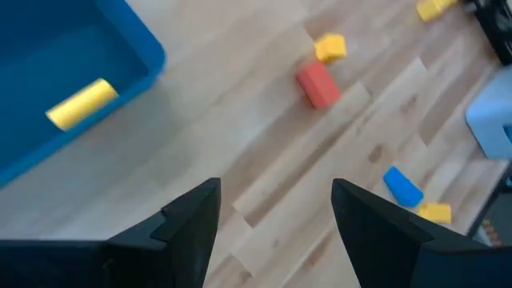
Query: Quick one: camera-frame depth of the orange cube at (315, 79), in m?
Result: 0.350 meters
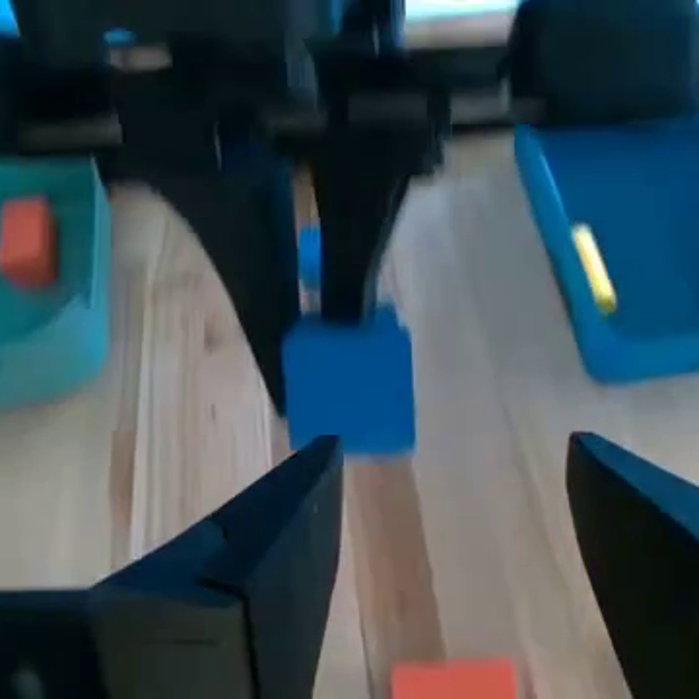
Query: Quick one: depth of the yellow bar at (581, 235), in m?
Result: 0.455 meters
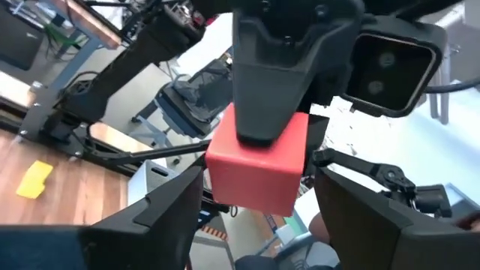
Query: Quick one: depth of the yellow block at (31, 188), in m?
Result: 0.442 meters
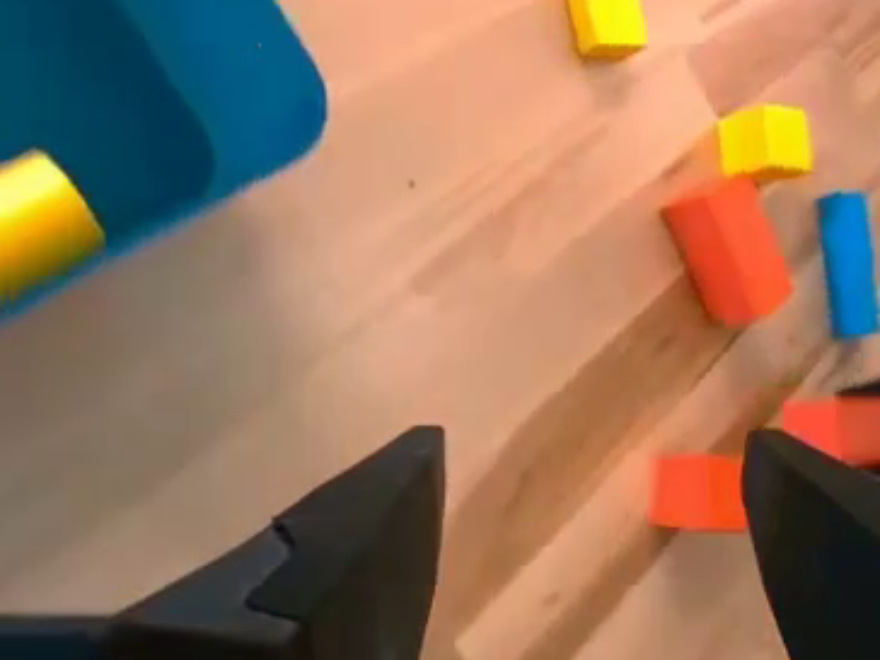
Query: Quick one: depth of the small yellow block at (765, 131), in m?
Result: 0.358 meters
